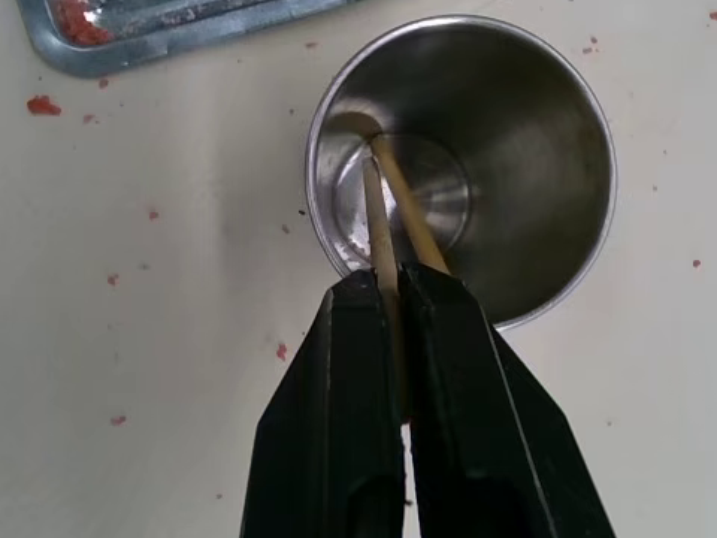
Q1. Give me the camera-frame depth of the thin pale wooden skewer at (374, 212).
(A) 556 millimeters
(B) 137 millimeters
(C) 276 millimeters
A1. B

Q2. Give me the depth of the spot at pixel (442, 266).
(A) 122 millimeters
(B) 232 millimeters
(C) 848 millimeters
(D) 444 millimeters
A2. A

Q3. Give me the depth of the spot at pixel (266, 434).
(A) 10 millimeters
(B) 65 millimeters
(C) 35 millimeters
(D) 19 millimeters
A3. B

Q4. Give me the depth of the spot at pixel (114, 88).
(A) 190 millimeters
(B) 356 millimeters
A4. A

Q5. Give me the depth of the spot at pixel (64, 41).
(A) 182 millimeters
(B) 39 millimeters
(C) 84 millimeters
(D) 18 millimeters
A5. A

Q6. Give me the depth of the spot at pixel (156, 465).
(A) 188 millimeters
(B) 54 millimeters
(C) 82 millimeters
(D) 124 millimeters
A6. A

